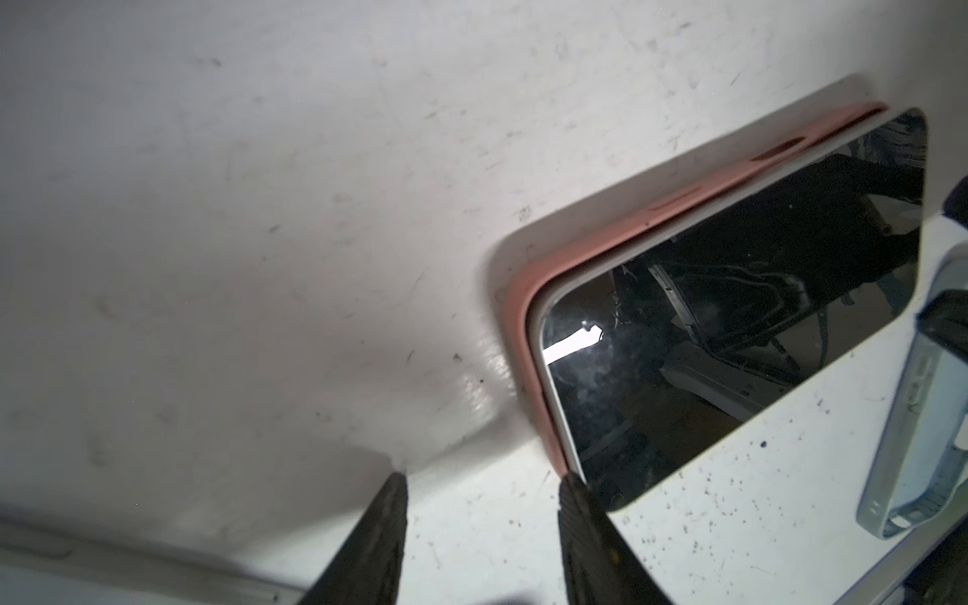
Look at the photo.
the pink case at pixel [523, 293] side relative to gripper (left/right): right
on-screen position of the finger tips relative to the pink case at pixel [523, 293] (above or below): below
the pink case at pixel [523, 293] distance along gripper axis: 0.017 meters
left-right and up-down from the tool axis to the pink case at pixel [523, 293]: 0.012 meters to the right, 0.049 meters up
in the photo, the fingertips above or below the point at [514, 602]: above
